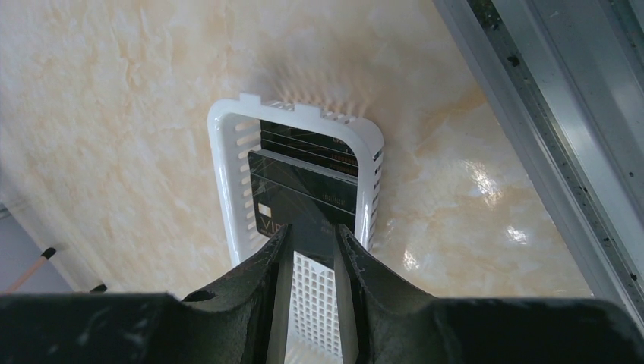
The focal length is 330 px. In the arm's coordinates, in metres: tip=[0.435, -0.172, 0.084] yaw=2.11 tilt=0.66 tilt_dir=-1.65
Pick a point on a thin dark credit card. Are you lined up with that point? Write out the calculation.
Thin dark credit card: at (285, 206)
Where the gripper would land if lowered straight down: (355, 190)
Gap right in the picture ≈ -0.052 m
Gap up in the picture ≈ -0.029 m
Picture right, in the arm's axes = (cos(yaw), sin(yaw)) = (cos(2.11), sin(2.11)) = (-0.513, 0.858)
Picture up, in the arm's axes = (-sin(yaw), cos(yaw)) = (-0.858, -0.513)
Move = gap right * picture right + gap up * picture up = -0.052 * (-0.513, 0.858) + (-0.029) * (-0.858, -0.513) = (0.052, -0.030) m
Target = tip + move = (0.435, -0.172) + (0.052, -0.030) = (0.487, -0.202) m
Length of the move = sqrt(0.052^2 + (-0.030)^2) = 0.060 m
Lined up (within 0.02 m)? 0.060 >= 0.02, so no
